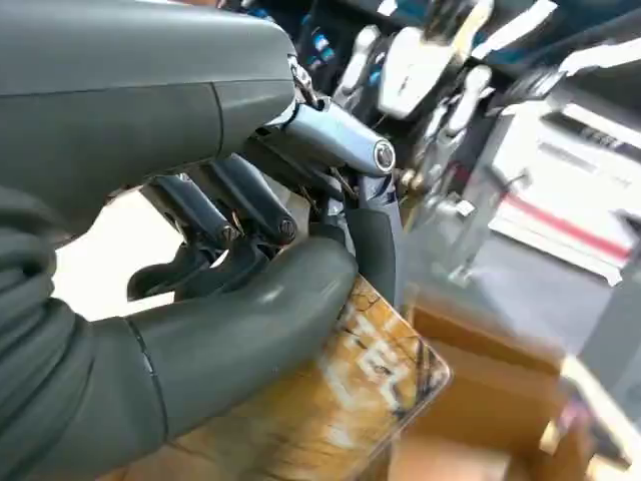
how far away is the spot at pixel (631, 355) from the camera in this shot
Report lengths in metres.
1.143 m, roughly.
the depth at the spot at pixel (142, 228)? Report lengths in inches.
Around 20.1 in.
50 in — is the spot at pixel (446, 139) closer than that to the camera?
No
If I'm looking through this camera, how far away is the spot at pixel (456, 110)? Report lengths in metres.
It's roughly 1.849 m from the lens.
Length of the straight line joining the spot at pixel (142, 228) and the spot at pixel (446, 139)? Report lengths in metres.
1.627 m
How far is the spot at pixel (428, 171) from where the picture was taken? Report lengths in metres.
Roughly 1.968 m from the viewpoint.
